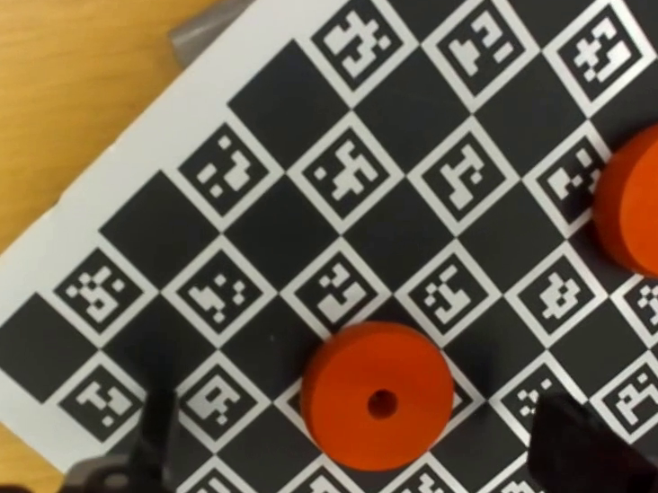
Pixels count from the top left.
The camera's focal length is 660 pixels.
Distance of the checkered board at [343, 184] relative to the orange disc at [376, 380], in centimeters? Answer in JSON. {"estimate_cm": 4.6}
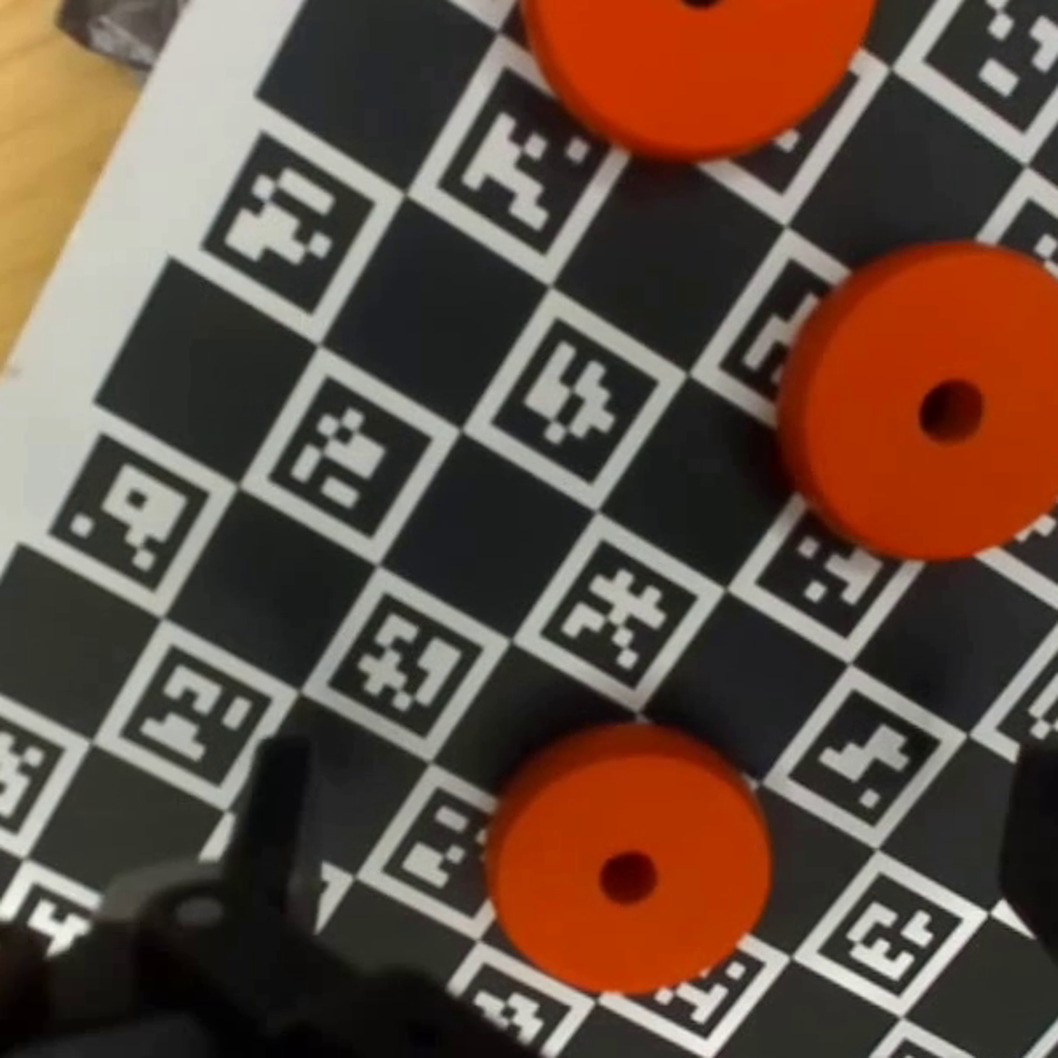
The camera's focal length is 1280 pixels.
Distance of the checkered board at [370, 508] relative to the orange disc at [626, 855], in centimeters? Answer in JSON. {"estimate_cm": 5.8}
